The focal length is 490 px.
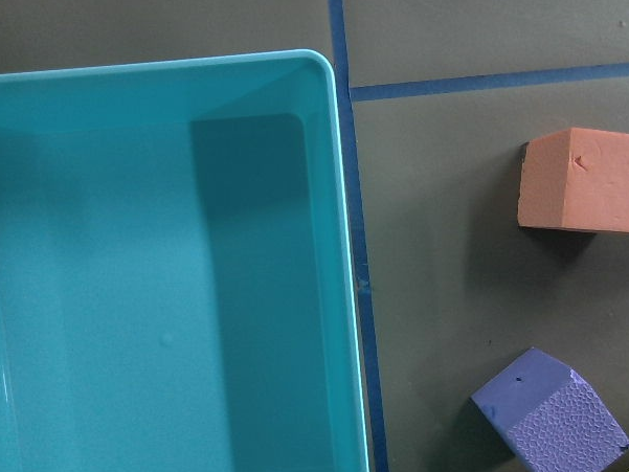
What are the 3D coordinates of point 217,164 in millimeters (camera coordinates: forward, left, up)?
(337, 68, 49)

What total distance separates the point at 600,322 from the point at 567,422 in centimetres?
9.4

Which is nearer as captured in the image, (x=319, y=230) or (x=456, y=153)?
(x=319, y=230)

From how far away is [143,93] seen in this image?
26.9 cm

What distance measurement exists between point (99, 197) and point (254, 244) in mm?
111

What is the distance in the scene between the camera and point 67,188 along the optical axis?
33.1 centimetres

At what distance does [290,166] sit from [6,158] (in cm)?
19.3

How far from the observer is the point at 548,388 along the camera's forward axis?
31.2 centimetres

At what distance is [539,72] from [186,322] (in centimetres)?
30.8

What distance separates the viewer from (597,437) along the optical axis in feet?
1.015

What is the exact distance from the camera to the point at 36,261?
1.089 ft

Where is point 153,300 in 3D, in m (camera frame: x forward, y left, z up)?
(0.339, 0.112, -0.045)

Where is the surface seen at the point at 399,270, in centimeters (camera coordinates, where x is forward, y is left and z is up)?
(35.1, -6.1, -2.5)

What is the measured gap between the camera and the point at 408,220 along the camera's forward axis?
1.148ft

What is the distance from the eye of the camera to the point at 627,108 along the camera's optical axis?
0.357 m

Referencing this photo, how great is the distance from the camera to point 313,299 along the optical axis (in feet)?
1.138

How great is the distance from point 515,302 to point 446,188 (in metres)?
0.098

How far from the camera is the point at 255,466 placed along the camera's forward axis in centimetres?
35.0

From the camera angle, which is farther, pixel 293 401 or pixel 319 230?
pixel 293 401

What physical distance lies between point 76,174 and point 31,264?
0.227 ft
